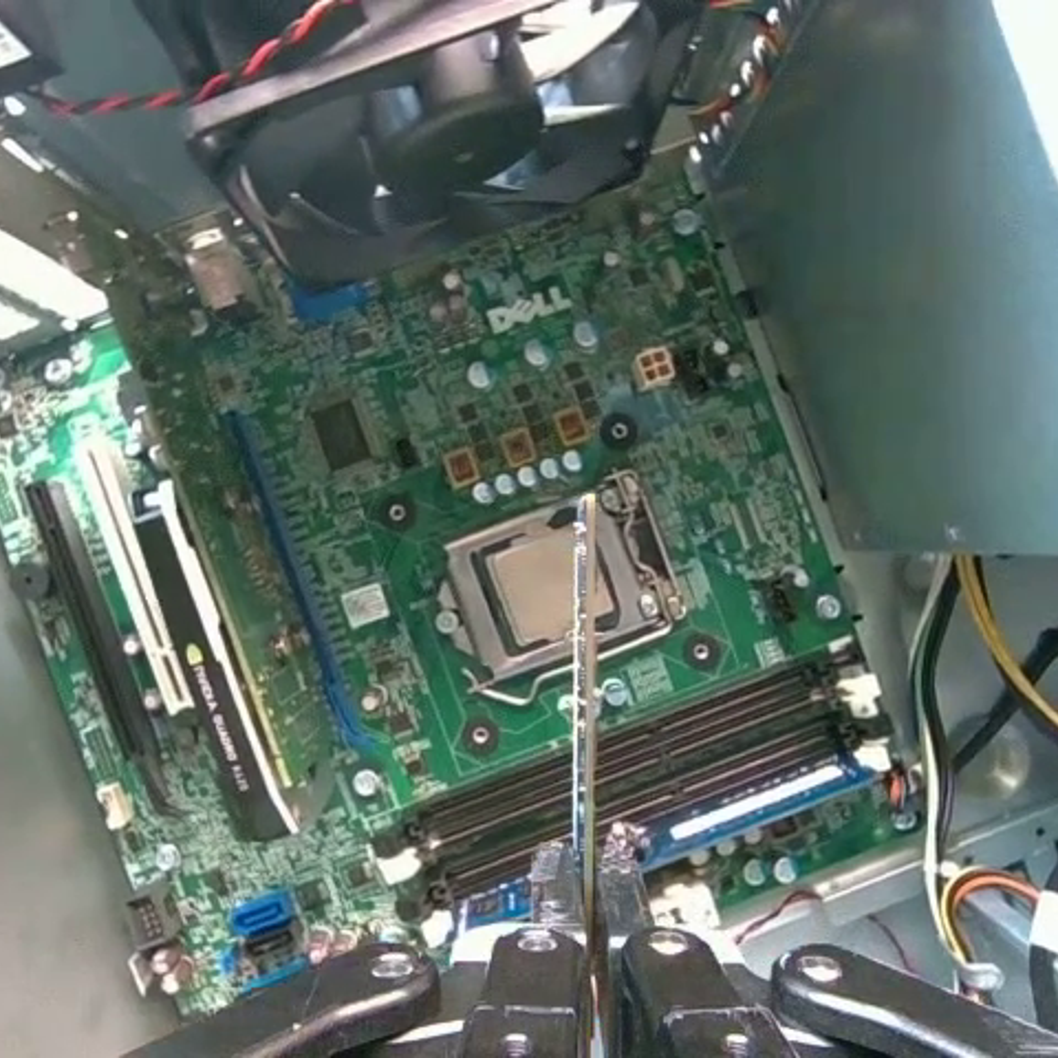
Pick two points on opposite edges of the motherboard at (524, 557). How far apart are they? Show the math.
Actual size ≈ 24.4 cm
Edge pixels: (62, 707), (794, 470)
Size in pixels = sqrt((794 - 62)^2 + (707 - 470)^2) = 769 px
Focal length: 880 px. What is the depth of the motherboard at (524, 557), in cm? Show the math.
Depth = focal length * actual size / size in pixels = 880 * 24.4 / 769 = 27.9 cm
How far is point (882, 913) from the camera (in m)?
0.294
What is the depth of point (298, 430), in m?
0.277
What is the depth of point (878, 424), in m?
0.235
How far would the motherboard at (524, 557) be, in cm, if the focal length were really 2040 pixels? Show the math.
Depth = focal length * actual size / size in pixels = 2040 * 24.4 / 769 = 64.7 cm
